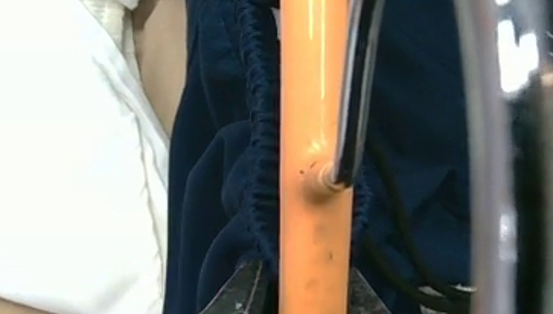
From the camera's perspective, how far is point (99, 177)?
354 mm

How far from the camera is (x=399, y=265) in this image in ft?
1.20

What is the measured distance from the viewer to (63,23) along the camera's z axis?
38.5 centimetres

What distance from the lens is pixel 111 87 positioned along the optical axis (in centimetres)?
37.2

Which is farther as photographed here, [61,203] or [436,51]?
[436,51]

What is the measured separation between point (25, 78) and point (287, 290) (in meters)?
0.30

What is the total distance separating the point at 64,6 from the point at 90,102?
63mm

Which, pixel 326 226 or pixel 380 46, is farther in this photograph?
pixel 380 46

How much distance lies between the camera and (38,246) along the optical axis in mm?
343

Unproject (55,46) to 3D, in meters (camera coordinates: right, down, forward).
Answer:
(-0.123, -0.061, 0.379)

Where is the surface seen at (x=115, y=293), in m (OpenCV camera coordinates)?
(-0.082, 0.070, 0.338)

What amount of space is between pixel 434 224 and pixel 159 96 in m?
0.18

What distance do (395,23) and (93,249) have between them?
0.23 meters

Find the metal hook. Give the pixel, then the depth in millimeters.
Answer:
(514,125), 46 millimeters

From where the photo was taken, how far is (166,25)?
410mm

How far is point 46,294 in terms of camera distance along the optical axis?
13.30 inches

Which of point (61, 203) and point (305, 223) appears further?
point (61, 203)

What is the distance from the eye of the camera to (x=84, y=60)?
377mm
